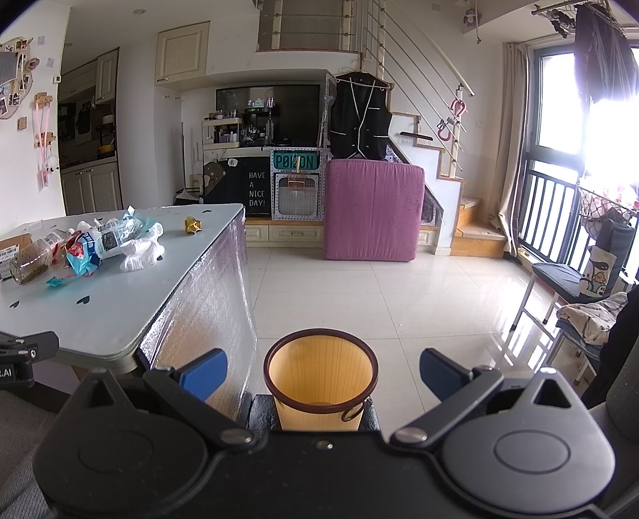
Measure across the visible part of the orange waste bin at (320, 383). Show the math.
Real size ≈ 23.0 cm
Edge pixels: (264, 380), (377, 380)
Size in pixels = 377 − 264 = 113 px
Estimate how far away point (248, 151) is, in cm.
215.1
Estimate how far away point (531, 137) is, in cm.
211.6
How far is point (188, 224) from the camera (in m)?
0.620
